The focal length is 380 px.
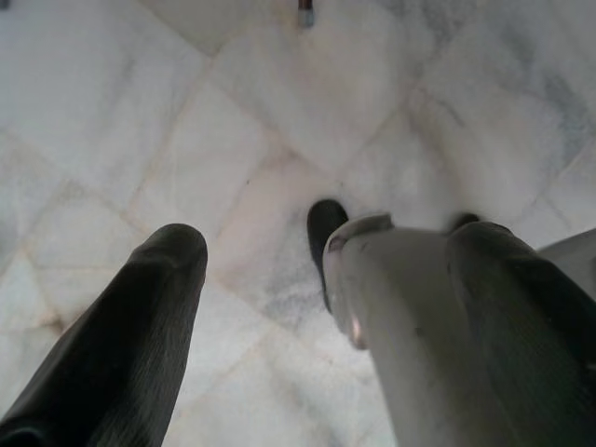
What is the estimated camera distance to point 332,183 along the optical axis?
59.3cm

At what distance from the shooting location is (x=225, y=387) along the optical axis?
2.043 feet

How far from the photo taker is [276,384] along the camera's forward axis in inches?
24.50

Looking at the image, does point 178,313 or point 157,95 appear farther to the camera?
point 157,95

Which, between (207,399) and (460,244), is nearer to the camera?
(460,244)

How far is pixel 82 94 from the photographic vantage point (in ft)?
1.89

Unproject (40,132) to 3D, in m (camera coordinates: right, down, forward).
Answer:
(-0.401, -0.140, 0.583)

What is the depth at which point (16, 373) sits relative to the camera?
0.62m

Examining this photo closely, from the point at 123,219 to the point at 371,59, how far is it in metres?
0.46

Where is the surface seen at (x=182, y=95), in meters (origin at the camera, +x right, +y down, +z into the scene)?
(-0.180, -0.195, 0.577)

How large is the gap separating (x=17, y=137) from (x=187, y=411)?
513 mm

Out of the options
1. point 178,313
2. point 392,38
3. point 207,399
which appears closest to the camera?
point 178,313

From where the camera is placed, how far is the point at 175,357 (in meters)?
0.08

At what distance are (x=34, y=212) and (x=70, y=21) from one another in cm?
29.7

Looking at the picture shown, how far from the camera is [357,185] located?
59.4 cm

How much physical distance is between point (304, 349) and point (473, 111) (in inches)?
18.19

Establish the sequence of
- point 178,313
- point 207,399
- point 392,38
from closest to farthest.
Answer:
point 178,313 < point 392,38 < point 207,399

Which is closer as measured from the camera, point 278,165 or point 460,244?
point 460,244

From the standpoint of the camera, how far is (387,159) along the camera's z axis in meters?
0.59

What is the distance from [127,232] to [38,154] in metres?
0.18

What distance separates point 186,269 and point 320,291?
53.7cm

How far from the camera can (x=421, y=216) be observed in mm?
600

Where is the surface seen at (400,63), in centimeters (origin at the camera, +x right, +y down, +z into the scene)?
(15.5, -24.3, 57.6)
